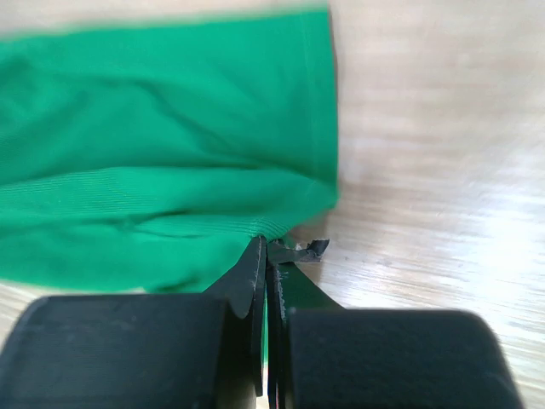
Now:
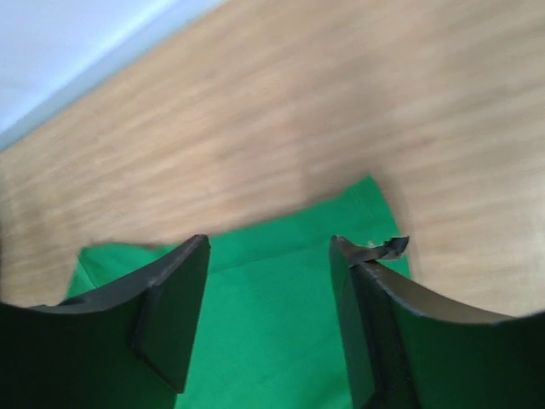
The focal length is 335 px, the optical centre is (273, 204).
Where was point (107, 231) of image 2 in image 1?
out of view
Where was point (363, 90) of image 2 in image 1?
out of view
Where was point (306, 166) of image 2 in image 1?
out of view
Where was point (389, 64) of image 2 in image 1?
out of view
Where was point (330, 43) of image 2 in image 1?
out of view
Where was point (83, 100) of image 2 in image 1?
out of view
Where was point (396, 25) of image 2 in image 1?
out of view
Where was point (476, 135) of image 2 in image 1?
out of view
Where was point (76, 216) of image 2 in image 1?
out of view
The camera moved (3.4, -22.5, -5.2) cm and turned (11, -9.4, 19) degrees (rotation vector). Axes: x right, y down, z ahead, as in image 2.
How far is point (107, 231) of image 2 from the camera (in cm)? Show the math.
In image 1: out of view, so can't triangulate
Depth by eye ≈ 35.8 cm
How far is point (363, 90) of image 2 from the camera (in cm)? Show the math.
In image 1: out of view, so can't triangulate
Depth by eye ≈ 22.3 cm
